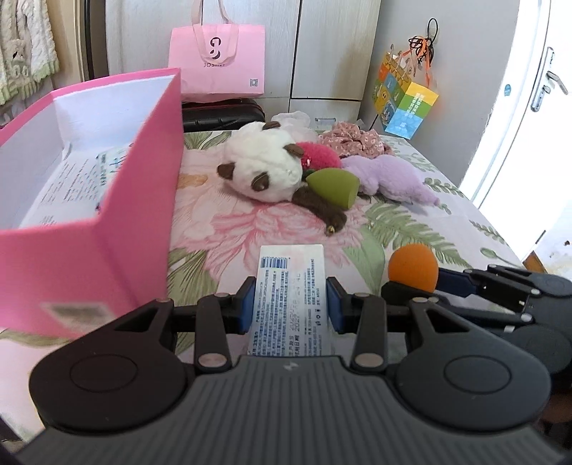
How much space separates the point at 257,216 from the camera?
9.93 inches

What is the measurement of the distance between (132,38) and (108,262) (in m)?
0.958

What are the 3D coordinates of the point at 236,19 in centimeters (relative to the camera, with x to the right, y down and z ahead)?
(-18.0, -69.8, 71.8)

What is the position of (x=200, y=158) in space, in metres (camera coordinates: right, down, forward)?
(-0.111, -0.078, 0.317)

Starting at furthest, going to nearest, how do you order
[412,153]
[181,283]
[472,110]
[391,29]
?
[391,29], [472,110], [412,153], [181,283]

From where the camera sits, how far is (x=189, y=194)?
0.265 m

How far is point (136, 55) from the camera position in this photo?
0.683m

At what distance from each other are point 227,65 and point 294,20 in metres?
0.329

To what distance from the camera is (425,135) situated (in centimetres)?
75.4

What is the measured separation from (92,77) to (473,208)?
0.923 metres

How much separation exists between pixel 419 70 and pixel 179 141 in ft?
2.501

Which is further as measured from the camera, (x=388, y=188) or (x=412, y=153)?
(x=412, y=153)

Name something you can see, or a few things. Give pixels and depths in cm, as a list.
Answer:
- open pink box (136, 200): 12.5 cm
- white tissue pack (290, 300): 13.0 cm

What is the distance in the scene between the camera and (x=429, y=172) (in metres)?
0.371

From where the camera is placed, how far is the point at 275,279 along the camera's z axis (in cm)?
14.0

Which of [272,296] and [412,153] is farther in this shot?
[412,153]

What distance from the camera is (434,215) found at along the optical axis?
0.287 meters

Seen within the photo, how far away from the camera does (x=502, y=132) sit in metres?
0.525
